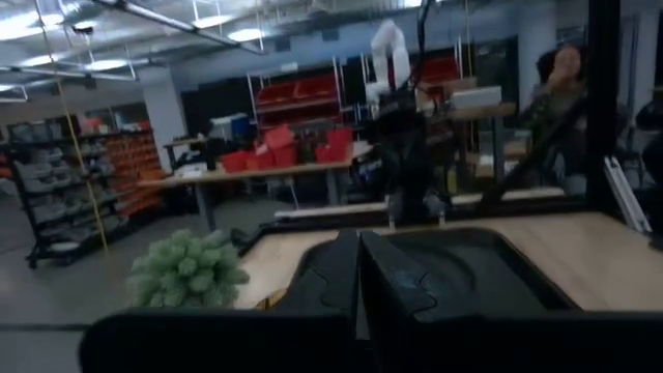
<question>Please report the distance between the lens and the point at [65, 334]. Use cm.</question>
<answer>214.2 centimeters.</answer>
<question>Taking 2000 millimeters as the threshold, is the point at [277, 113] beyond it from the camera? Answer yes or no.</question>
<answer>Yes.</answer>
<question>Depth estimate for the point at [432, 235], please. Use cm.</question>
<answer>64.1 centimeters.</answer>
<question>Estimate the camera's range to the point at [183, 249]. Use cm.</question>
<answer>41.6 centimeters.</answer>
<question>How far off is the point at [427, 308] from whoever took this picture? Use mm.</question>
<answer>60 millimeters.</answer>
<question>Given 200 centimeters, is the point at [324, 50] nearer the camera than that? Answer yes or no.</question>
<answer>No.</answer>
